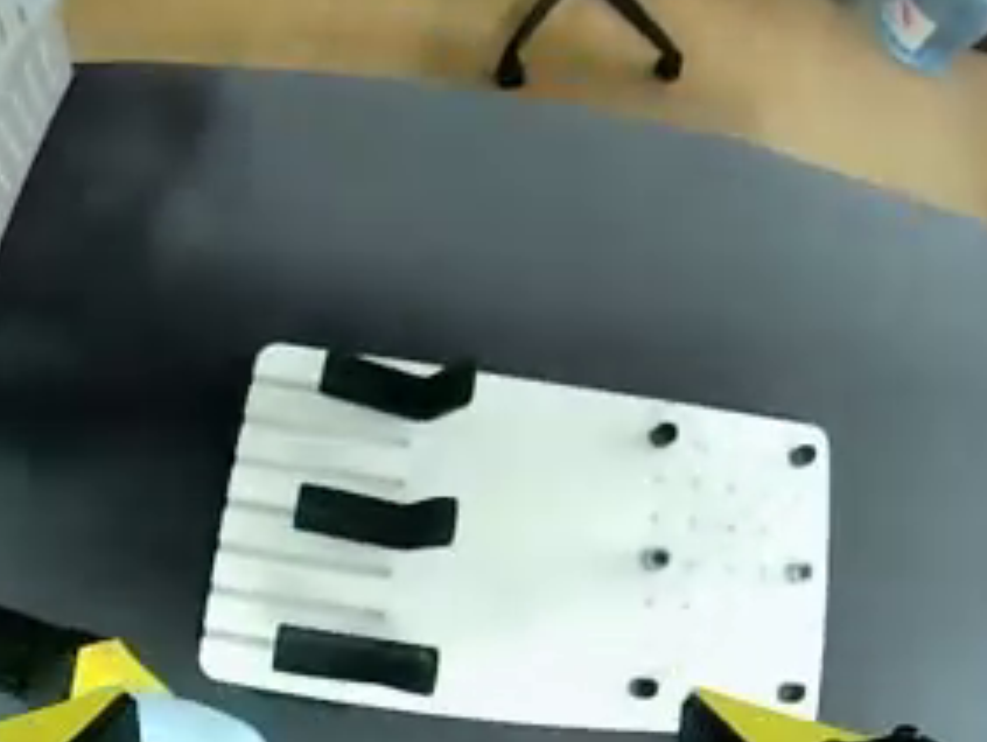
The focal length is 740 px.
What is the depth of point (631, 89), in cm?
133.4
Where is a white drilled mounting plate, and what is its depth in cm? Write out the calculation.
Pixel: (551, 617)
Opposite edges: (502, 718), (550, 386)
Span in pixels = √((550 - 502)² + (718 - 386)²) = 335 px
True span ≈ 15.7 cm
Depth = focal length · true span / span in pixels = 740 · 15.7 / 335 = 34.7 cm
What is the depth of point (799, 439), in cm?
35.6
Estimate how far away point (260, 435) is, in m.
0.339
